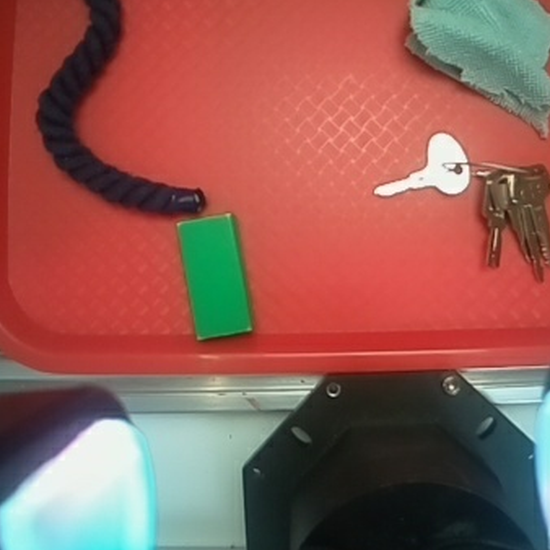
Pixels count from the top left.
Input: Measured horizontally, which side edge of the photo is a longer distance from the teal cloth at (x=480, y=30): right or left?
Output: Left
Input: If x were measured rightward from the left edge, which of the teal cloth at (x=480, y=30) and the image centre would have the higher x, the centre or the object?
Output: The object
